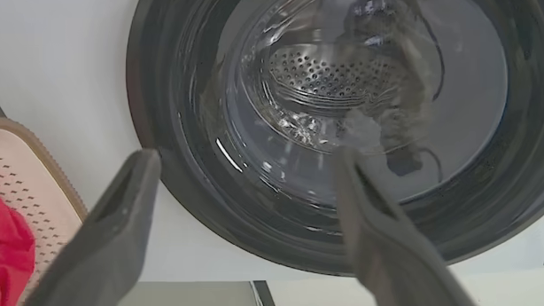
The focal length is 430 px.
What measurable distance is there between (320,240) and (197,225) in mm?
193

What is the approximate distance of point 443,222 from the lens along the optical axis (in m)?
0.58

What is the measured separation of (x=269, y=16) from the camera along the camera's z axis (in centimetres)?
49.9

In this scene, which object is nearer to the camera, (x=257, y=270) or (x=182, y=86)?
(x=182, y=86)

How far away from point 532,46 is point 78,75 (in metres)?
0.53

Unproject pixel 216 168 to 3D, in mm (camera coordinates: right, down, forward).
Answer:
(-75, 21, 595)

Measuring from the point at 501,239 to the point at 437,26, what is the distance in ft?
0.94

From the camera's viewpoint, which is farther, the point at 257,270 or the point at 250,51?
the point at 257,270

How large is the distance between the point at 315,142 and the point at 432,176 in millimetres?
157

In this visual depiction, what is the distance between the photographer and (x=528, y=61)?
45.2 cm

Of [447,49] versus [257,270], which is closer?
[447,49]

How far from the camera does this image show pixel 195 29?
1.614ft

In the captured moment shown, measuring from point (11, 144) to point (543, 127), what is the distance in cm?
60.1

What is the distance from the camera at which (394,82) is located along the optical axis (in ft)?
1.79

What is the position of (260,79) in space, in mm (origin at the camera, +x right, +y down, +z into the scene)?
(-16, -95, 564)

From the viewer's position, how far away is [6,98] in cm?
60.8

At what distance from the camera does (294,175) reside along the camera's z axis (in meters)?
0.63

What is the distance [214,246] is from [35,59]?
1.257 ft

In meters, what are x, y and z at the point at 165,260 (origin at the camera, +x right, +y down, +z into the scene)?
(-0.182, 0.182, 0.751)

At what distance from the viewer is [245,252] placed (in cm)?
71.0

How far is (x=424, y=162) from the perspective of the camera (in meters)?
0.58
